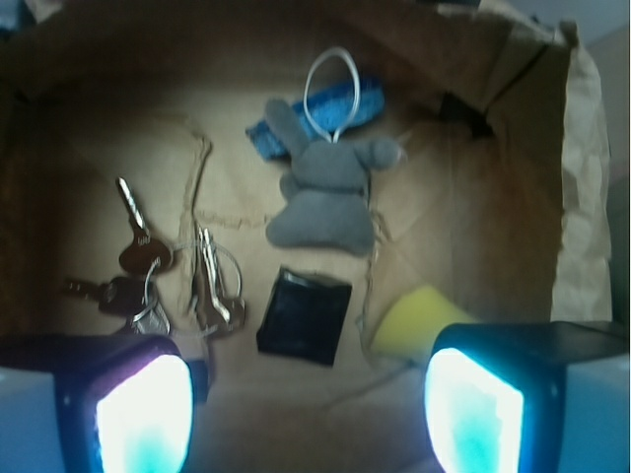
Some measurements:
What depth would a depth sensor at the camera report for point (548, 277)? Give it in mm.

106 mm

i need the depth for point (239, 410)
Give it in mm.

185 mm

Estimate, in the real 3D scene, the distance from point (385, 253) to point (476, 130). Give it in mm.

86 mm

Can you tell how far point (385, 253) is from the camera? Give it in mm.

197 mm

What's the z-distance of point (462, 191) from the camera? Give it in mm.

194 mm

